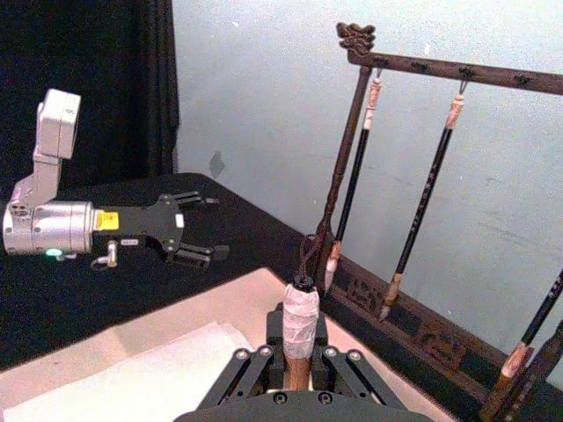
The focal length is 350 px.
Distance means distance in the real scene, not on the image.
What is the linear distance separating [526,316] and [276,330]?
1.467 ft

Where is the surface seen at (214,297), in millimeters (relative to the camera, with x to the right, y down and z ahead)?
(-94, 125, 501)

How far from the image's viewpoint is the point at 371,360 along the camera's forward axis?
42.7 cm

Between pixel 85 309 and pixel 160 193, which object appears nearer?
pixel 85 309

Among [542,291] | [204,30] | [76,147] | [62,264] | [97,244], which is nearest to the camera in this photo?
[97,244]

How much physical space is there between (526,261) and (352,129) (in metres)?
0.278

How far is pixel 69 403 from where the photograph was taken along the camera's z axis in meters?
0.330

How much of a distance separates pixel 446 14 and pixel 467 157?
0.604 feet

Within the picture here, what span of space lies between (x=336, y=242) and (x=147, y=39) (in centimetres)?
77.7

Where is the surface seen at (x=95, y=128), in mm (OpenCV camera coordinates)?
(-474, -213, 886)

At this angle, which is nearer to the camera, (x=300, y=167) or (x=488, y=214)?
(x=488, y=214)

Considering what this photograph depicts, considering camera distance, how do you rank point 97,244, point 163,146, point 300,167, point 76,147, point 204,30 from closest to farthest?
point 97,244
point 300,167
point 204,30
point 76,147
point 163,146

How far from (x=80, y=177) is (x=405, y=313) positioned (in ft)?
2.780

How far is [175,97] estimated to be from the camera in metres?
0.959

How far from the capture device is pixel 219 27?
0.769m

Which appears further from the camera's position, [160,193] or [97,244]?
[160,193]

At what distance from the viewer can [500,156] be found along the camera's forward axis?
0.427m

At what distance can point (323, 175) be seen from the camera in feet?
2.122

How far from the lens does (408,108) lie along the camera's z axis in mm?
498

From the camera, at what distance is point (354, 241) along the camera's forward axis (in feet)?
2.052

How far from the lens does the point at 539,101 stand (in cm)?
38.7

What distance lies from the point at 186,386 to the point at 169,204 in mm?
207

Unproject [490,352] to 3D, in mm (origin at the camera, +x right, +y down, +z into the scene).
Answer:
(196, 131, 319)
